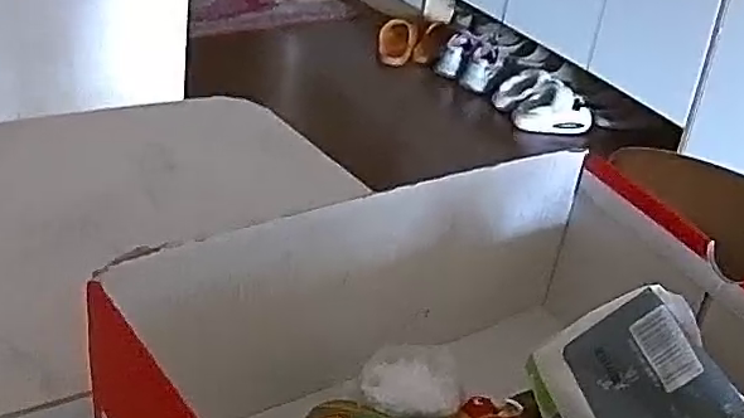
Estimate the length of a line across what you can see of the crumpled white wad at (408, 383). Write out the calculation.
True span: about 4.9 cm
Endpoints: (357, 380), (461, 387)
Span in pixels = sqrt((461 - 357)^2 + (387 - 380)^2) = 104 px
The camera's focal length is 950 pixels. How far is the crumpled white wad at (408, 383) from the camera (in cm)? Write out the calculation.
Distance from the camera = focal length * true span / span in pixels = 950 * 4.9 / 104 = 44.8 cm
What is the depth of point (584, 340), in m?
0.385
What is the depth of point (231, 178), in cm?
64.1
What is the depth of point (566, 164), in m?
0.485
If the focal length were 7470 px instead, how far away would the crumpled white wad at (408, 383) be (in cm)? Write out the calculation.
Distance from the camera = focal length * true span / span in pixels = 7470 * 4.9 / 104 = 352.0 cm
